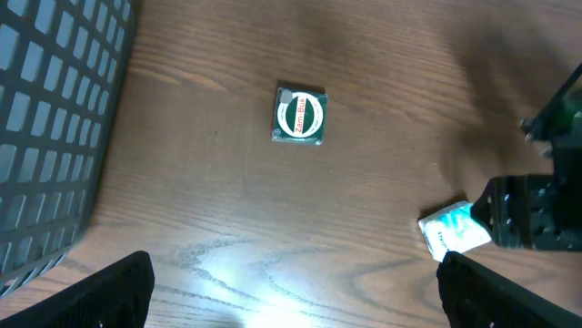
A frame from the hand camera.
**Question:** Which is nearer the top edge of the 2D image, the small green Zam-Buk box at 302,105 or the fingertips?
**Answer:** the small green Zam-Buk box at 302,105

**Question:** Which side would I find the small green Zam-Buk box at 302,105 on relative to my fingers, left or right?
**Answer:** right

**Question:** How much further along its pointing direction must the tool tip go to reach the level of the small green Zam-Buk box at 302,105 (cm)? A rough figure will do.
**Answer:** approximately 29 centimetres

